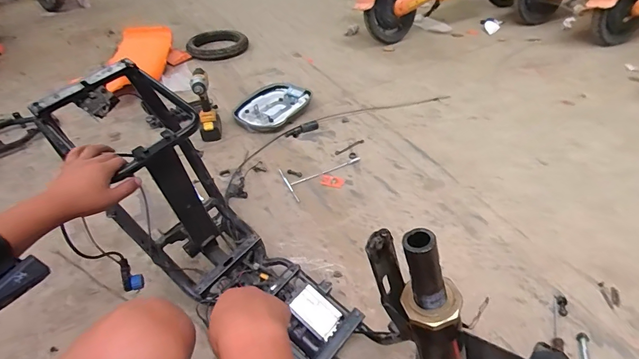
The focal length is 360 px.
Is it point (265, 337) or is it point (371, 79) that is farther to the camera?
point (371, 79)

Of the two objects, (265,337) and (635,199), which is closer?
(265,337)

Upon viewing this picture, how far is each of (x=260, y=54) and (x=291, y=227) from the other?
1209mm

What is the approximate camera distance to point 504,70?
5.885ft

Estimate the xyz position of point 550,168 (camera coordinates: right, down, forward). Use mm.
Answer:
(800, -38, 1256)

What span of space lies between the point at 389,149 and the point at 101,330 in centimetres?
116.2

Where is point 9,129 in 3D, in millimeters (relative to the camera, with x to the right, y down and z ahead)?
(-1197, -193, 1365)

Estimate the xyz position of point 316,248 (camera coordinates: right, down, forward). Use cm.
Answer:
(-1.0, 19.3, 101.2)

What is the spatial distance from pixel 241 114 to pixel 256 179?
38.9 centimetres

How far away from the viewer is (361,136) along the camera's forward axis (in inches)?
56.12

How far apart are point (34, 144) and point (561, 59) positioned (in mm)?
2453

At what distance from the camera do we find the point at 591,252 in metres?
0.977

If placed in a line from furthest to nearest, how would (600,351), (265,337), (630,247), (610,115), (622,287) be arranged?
(610,115) → (630,247) → (622,287) → (600,351) → (265,337)

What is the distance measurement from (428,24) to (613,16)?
0.977 metres

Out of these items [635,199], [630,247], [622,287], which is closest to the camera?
[622,287]

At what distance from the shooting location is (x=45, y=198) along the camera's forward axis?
49.9cm

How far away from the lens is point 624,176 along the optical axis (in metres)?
1.201

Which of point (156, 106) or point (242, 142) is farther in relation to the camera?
point (242, 142)

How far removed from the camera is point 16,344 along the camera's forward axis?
0.797 meters

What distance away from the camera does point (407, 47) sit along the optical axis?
80.30 inches

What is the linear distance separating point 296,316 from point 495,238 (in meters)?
0.618

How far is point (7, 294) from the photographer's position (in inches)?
16.98

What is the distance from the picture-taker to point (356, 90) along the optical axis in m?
1.671
